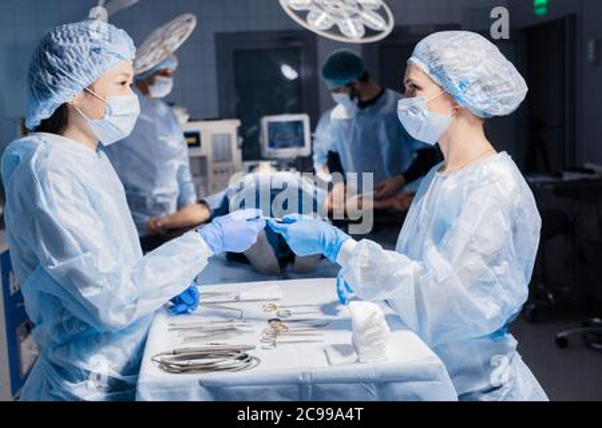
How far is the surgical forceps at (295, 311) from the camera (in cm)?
146.9
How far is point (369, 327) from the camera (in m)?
1.167
